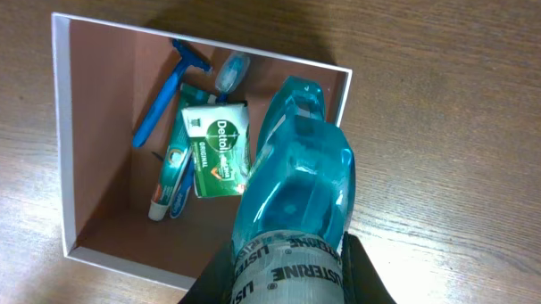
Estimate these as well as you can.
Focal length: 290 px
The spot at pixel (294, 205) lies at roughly 8 cm from the camera.
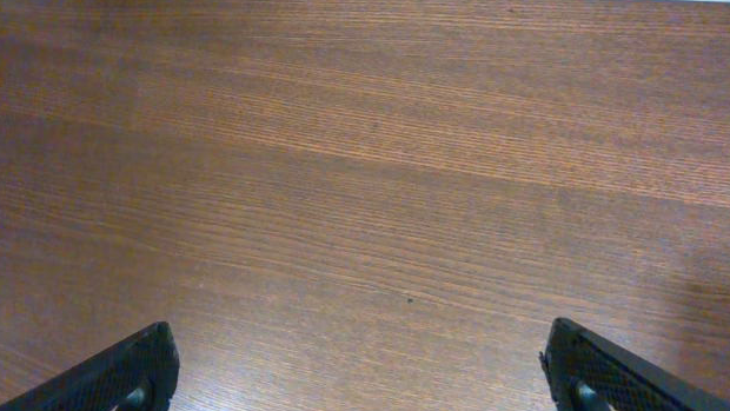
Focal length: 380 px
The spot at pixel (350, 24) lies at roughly 33 cm from the camera.
